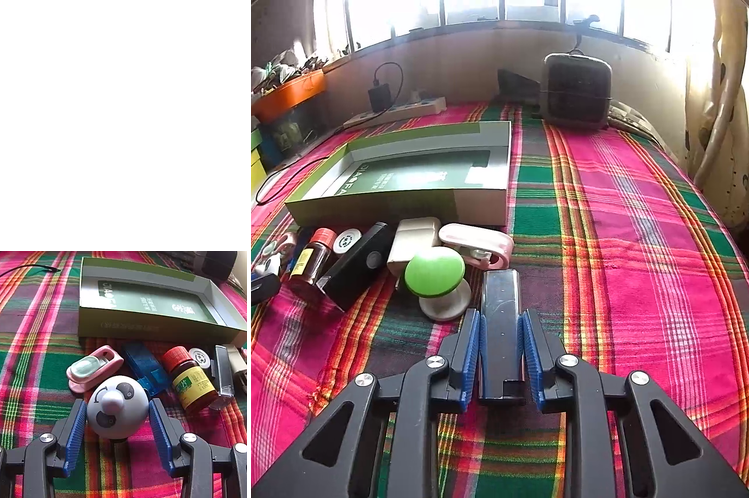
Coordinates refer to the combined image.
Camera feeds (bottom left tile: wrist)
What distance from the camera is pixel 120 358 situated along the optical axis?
14.1 cm

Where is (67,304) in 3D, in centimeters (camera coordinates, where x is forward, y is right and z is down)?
(20.0, -6.9, -8.5)

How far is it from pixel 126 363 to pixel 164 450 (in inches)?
3.93

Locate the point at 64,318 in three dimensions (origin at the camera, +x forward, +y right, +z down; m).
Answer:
(0.184, -0.066, -0.062)

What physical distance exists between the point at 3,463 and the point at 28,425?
2.25 inches

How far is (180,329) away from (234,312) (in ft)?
0.47

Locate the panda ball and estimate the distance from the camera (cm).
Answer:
(117, 410), 10.8 cm

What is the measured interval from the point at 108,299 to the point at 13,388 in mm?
162

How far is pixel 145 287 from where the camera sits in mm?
263

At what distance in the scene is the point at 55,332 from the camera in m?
0.17

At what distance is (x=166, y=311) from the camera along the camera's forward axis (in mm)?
234

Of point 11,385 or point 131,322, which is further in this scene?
point 131,322

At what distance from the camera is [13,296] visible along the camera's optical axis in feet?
0.63

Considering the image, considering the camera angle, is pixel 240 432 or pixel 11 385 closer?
pixel 11 385

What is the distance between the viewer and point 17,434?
0.11 m

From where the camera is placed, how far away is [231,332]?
0.20 meters

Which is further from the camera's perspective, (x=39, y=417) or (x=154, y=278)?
(x=154, y=278)

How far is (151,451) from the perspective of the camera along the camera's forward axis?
12.4cm
